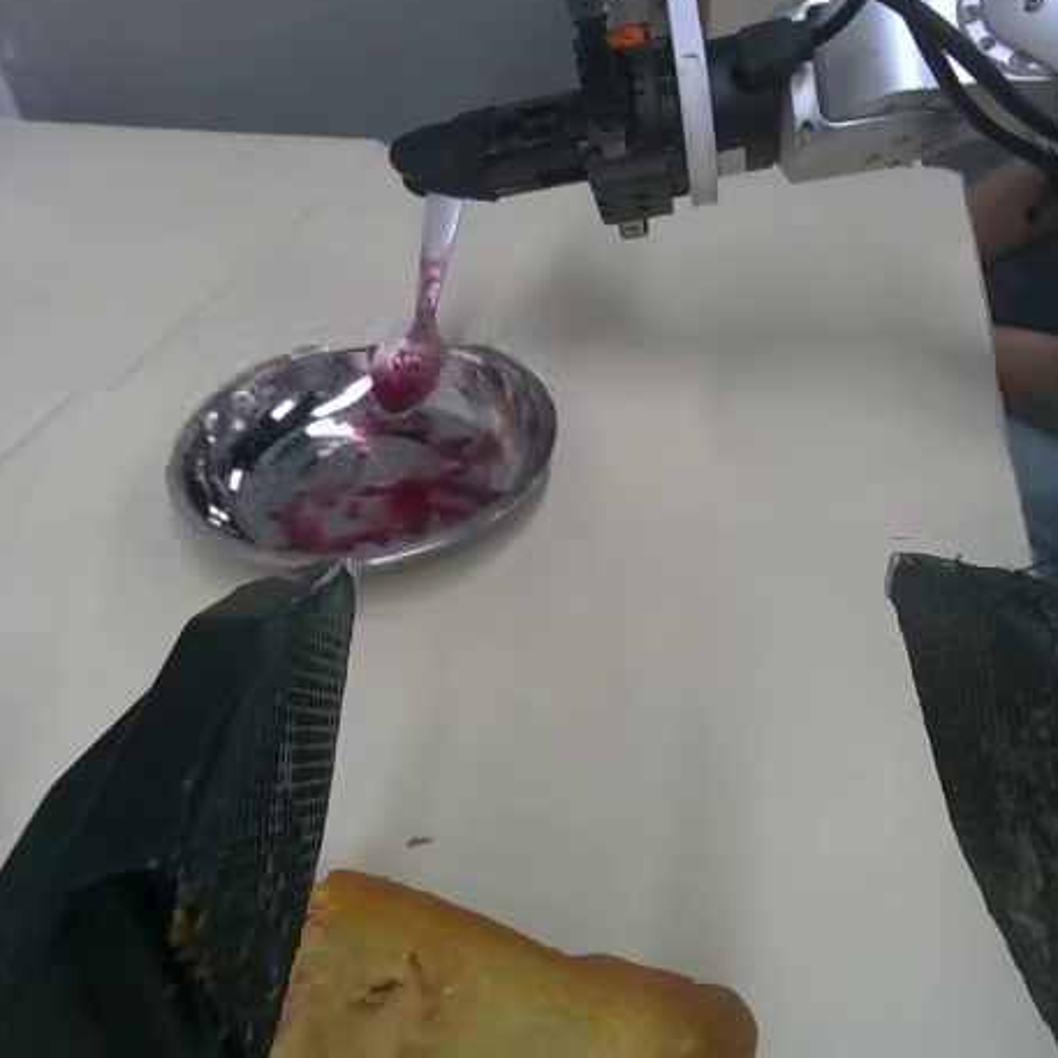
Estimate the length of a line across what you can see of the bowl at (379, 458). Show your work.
Actual size: about 13.4 cm
Edges: (172, 458), (549, 458)
Apparent size = 549 - 172 = 377 px
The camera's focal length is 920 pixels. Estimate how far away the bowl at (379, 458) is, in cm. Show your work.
Depth = focal length * actual size / apparent size = 920 * 13.4 / 377 = 32.7 cm
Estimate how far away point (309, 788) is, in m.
0.09
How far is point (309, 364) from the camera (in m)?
0.37
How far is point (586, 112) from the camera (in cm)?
30.9
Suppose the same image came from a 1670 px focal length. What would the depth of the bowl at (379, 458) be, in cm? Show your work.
Depth = focal length * actual size / apparent size = 1670 * 13.4 / 377 = 59.4 cm
